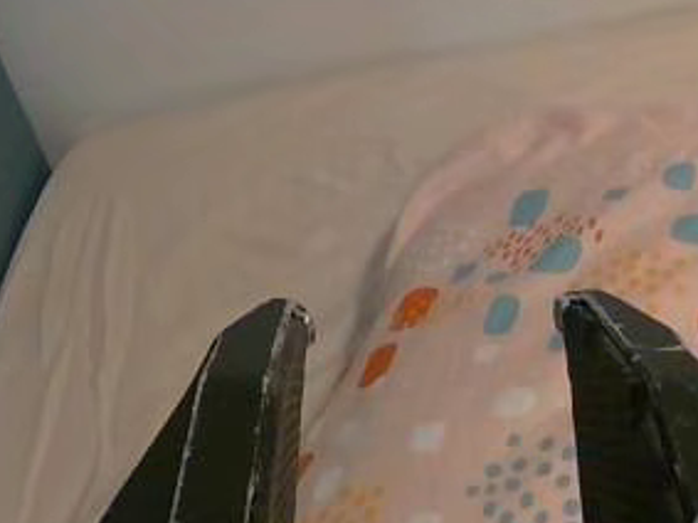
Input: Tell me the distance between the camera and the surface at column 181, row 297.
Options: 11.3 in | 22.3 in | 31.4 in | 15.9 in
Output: 31.4 in
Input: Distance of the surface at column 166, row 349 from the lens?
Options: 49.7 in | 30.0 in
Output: 30.0 in
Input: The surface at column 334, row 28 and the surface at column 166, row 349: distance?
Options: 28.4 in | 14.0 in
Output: 14.0 in
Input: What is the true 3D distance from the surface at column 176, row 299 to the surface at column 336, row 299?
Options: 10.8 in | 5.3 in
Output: 5.3 in
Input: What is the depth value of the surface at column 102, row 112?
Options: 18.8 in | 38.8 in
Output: 38.8 in
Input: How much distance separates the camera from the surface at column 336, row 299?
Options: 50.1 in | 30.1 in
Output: 30.1 in
